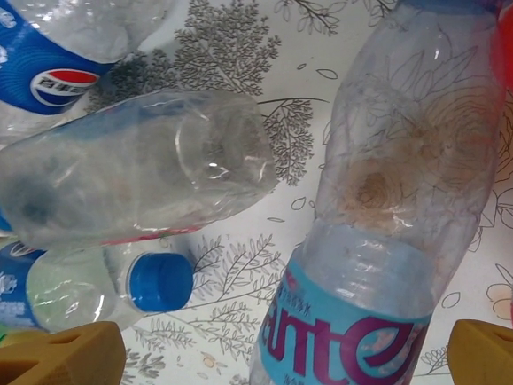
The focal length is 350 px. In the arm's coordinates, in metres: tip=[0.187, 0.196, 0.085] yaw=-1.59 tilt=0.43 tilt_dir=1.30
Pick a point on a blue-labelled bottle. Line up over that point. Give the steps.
Blue-labelled bottle: at (347, 365)
Where the gripper would land: (290, 333)
Error right in the picture ≈ 0.016 m
Error up in the picture ≈ -0.003 m
Picture right, in the arm's axes = (cos(yaw), sin(yaw)) = (cos(-1.59), sin(-1.59)) = (-0.019, -1.000)
Picture up, in the arm's axes = (-sin(yaw), cos(yaw)) = (1.000, -0.019)
Move = error right × picture right + error up × picture up = 0.016 × (-0.019, -1.000) + (-0.003) × (1.000, -0.019) = (-0.003, -0.016) m
New position = tip + move = (0.187, 0.196) + (-0.003, -0.016) = (0.184, 0.180) m
Distance to move = √((-0.003)² + (-0.016)²) = 0.016 m
Already lined up (within 0.02 m)? 0.016 < 0.02, so yes
